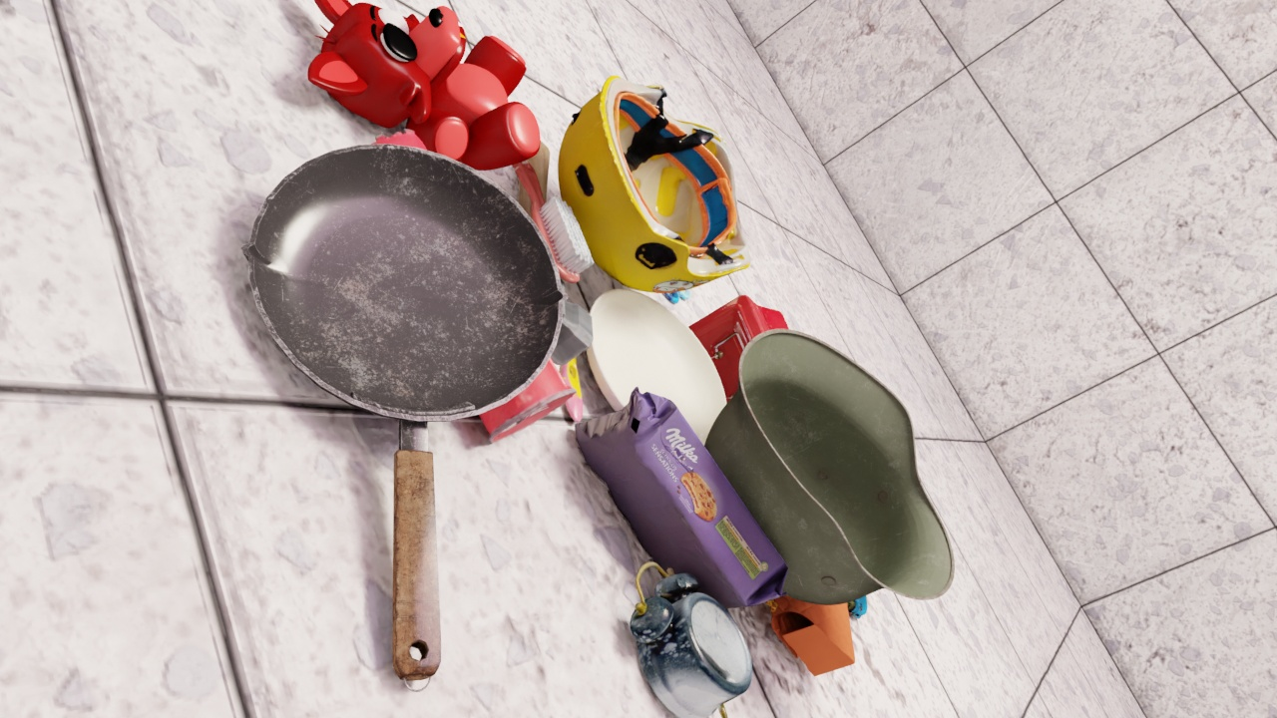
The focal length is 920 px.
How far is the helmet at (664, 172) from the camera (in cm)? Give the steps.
Opposite edges: (653, 86), (653, 292)
Actual span parallel to the image plane ≈ 20.9 cm
Apparent span = 292 − 86 = 206 px
Depth = focal length × actual span ÷ apparent span = 920 × 20.9 ÷ 206 = 93.3 cm
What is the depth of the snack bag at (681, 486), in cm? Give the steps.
Opposite edges: (630, 394), (773, 599)
Actual span parallel to the image plane ≈ 20.7 cm
Apparent span = √((773 − 630)² + (599 − 394)²) = 250 px
Depth = focal length × actual span ÷ apparent span = 920 × 20.7 ÷ 250 = 76.2 cm
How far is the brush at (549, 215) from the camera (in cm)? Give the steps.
Opposite edges: (519, 163), (577, 282)
Actual span parallel to the image plane ≈ 12.1 cm
Apparent span = √((577 − 519)² + (282 − 163)²) = 132 px
Depth = focal length × actual span ÷ apparent span = 920 × 12.1 ÷ 132 = 84.3 cm
